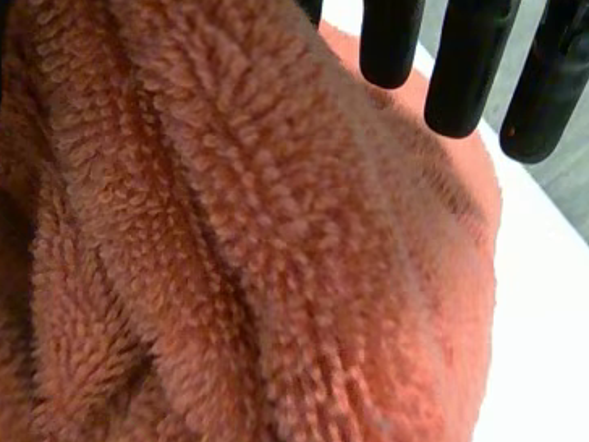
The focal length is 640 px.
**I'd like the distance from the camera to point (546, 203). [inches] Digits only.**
22.2

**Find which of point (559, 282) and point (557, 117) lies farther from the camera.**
point (559, 282)

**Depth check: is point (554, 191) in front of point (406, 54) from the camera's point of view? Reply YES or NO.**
NO

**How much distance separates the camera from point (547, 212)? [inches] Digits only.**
21.2

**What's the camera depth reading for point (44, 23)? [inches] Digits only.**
2.9

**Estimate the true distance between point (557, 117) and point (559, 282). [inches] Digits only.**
11.8

